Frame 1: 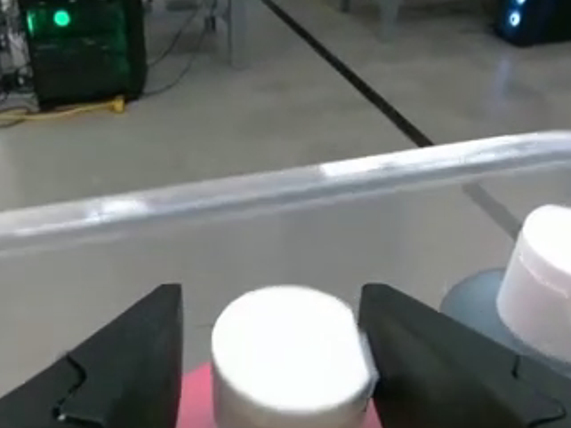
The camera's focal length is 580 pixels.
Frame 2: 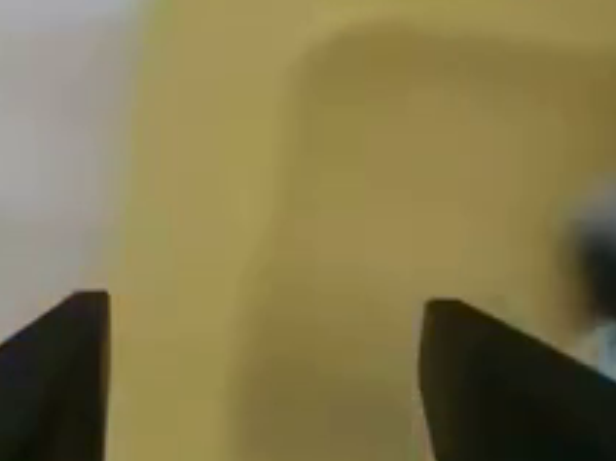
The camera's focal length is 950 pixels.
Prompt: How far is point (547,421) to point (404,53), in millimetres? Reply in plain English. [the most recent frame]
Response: About 111 mm, straight-line.

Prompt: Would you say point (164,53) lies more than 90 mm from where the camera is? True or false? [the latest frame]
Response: true

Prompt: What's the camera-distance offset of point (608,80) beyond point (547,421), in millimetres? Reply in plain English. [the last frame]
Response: 95 mm, approximately.

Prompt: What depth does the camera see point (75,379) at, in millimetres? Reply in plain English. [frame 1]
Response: Point (75,379) sits about 65 mm away.

